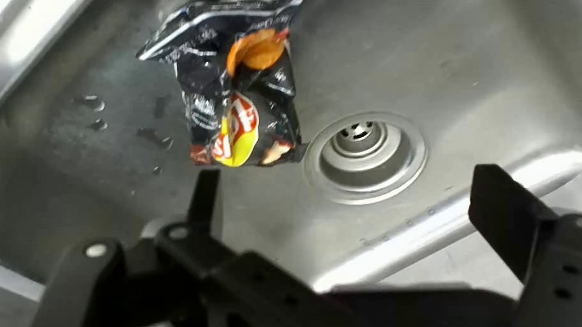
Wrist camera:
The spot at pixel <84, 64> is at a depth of 31.1 centimetres.
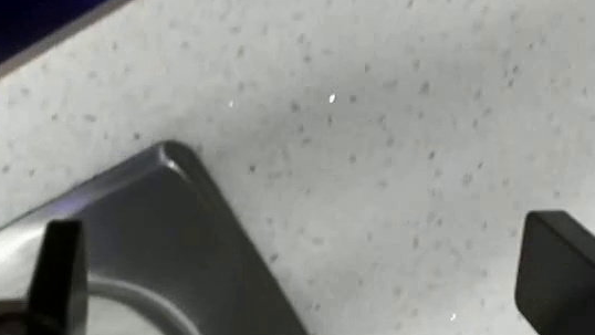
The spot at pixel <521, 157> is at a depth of 29.7 centimetres.
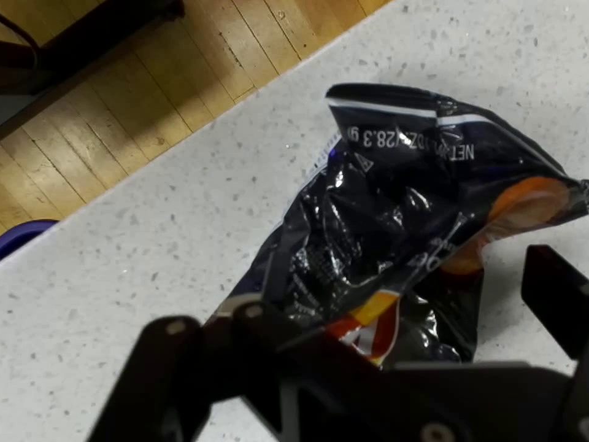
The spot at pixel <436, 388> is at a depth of 8.8 centimetres.
